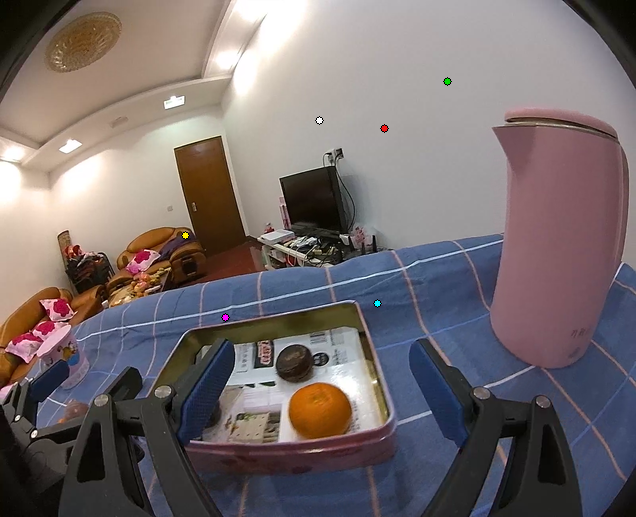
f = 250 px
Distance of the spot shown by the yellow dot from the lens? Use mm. 3159 mm
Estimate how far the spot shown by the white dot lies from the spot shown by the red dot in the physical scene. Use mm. 638 mm
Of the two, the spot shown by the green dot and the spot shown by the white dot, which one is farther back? the spot shown by the white dot
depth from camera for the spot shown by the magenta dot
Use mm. 289 mm
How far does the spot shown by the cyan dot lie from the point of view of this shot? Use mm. 269 mm
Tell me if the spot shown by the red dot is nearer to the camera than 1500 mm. yes
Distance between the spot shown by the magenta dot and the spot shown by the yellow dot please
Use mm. 3472 mm
